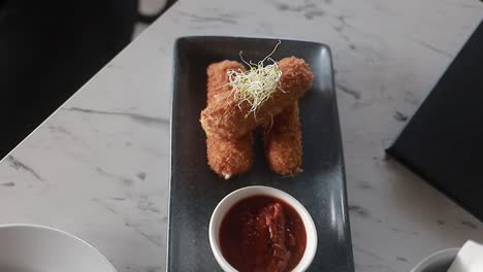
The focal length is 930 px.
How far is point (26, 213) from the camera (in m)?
0.645
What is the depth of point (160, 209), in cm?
66.0
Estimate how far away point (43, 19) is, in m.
0.784
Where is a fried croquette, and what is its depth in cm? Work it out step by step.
Location: (226, 148)
Endpoints: (219, 62), (231, 175)
Size in pixels = √((231 − 219)² + (175 − 62)²) = 114 px
Real size ≈ 8.3 cm
Distance from the camera = focal length × real size ÷ size in pixels = 930 × 8.3 ÷ 114 = 67.7 cm
